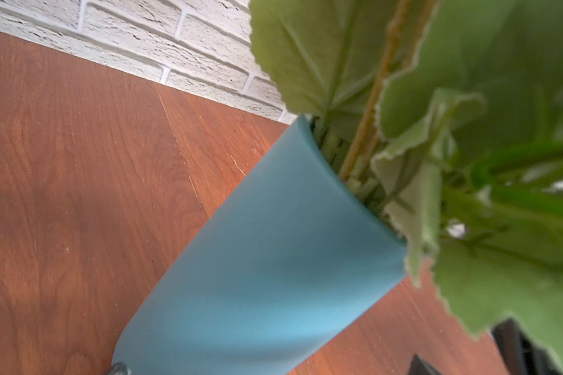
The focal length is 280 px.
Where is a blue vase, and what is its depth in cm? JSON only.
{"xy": [292, 259], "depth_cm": 10.2}
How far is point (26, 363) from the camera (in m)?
0.18
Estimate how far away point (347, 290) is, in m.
0.10
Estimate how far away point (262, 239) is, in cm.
10.7
